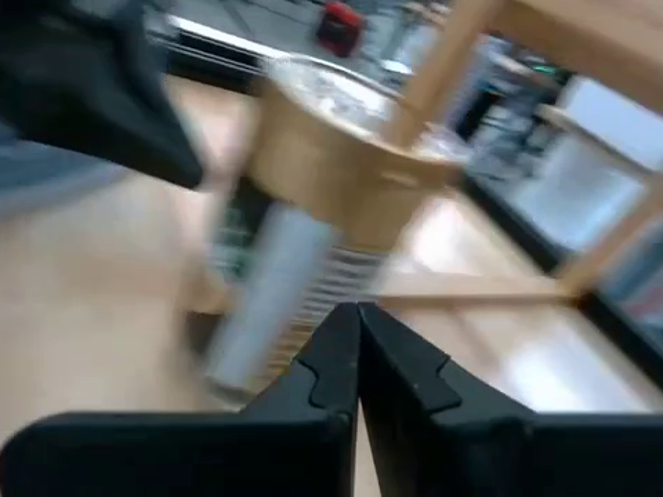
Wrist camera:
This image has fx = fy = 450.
Input: How far does the spot at (14, 347) lie from the point of view of this shot?
Output: 0.138 m
Input: Of the two, the spot at (76, 327) and the spot at (638, 122), which is closest to the camera?
Output: the spot at (76, 327)
Input: From this vantage point, how far off is the spot at (608, 378)?
Output: 0.305 m
Input: What depth would a depth sensor at the camera report for the spot at (198, 388)?
Output: 0.158 m
Input: Less than 0.12 m between the lens and the spot at (133, 111)?
Output: no
Input: Determine the distance from the spot at (638, 122) to the spot at (14, 347).
Output: 1.063 m
Input: Work out how far the spot at (0, 44) is from the spot at (198, 388).
Output: 0.128 m
